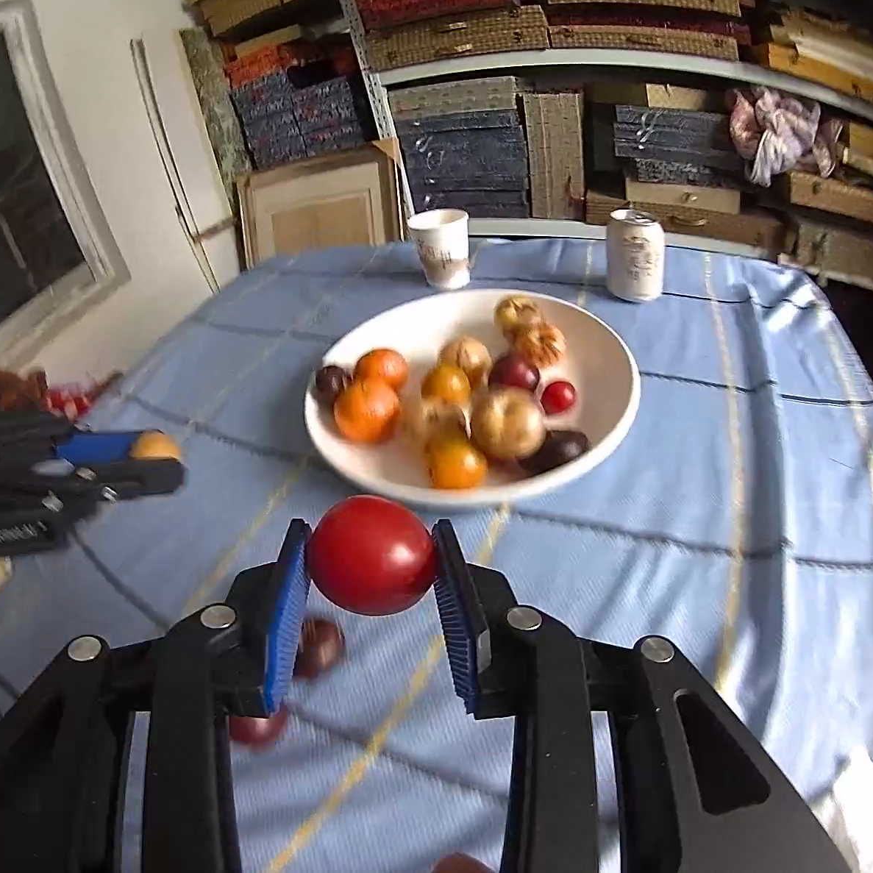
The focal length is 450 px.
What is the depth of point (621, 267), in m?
0.40
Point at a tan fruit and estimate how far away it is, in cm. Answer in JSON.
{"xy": [469, 353], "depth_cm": 34.6}
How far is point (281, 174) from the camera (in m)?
1.42
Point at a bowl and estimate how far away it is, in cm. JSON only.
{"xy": [599, 363], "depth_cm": 32.6}
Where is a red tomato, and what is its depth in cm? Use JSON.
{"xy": [371, 555], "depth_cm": 10.6}
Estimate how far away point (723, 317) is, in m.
0.36
